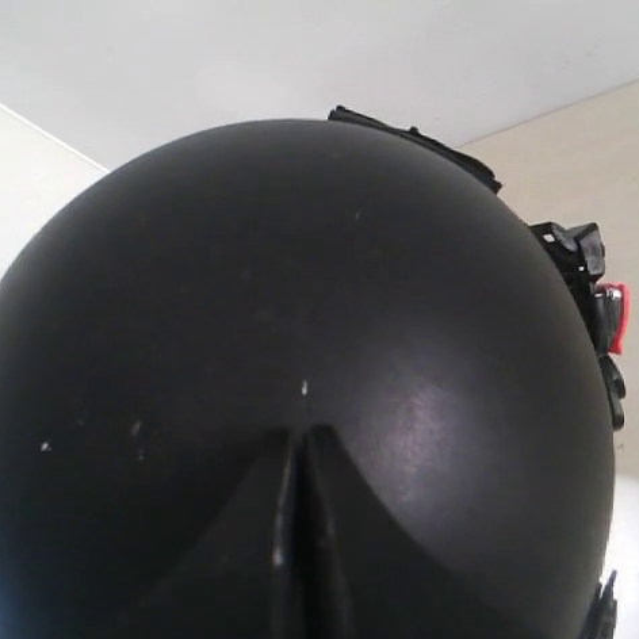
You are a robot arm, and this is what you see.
What is the separation between the fingertips and the helmet at (279, 398) in inches? Tell me briefly.
Approximately 0.8 inches.

